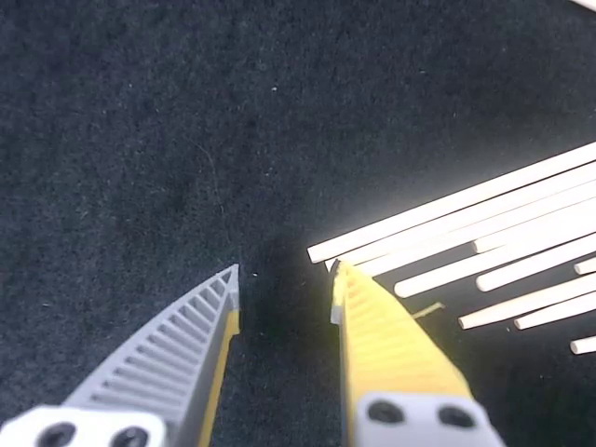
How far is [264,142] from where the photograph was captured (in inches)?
5.55

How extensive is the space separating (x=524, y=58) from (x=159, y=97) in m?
0.125

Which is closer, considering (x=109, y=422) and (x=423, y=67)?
(x=109, y=422)

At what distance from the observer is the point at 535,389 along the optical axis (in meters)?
0.150

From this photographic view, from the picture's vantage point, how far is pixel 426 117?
145 millimetres

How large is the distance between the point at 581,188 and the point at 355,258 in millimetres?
83

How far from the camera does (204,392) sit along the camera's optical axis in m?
0.089

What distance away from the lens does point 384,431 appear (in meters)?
0.077

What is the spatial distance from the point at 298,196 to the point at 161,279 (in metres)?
0.053

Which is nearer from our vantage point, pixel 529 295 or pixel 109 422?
pixel 109 422

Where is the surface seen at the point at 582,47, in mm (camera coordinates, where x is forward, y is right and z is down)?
(149, 104, -60)

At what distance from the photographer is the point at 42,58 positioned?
0.443 feet

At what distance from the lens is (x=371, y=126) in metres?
0.144

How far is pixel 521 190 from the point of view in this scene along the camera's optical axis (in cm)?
14.7

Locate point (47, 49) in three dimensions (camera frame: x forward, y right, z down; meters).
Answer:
(0.135, -0.076, -0.053)

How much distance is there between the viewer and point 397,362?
0.097m

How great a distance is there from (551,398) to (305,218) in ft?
0.356

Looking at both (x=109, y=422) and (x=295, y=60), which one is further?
(x=295, y=60)

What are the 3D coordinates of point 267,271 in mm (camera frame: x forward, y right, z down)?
(143, -7, 18)

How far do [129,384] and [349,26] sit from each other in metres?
0.124

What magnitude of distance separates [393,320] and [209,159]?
76 mm
